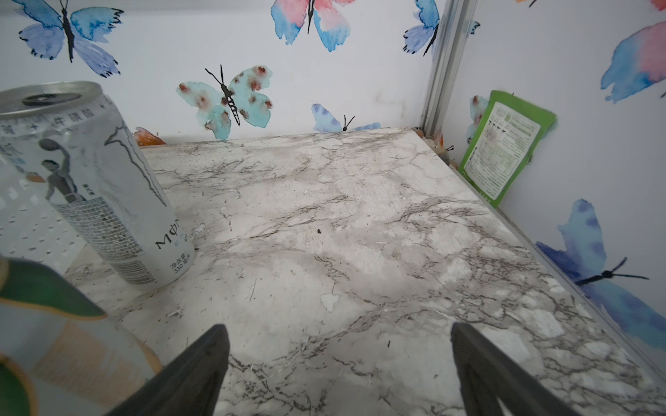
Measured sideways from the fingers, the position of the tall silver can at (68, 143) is 6 in left.
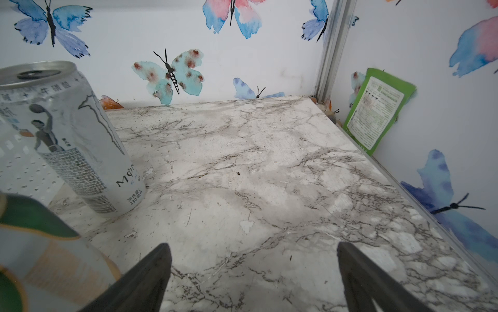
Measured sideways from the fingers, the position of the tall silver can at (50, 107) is 6 in left.
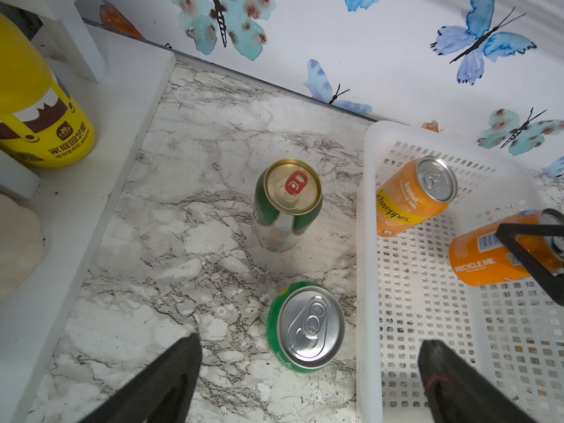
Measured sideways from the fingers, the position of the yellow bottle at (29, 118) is 9 in left.
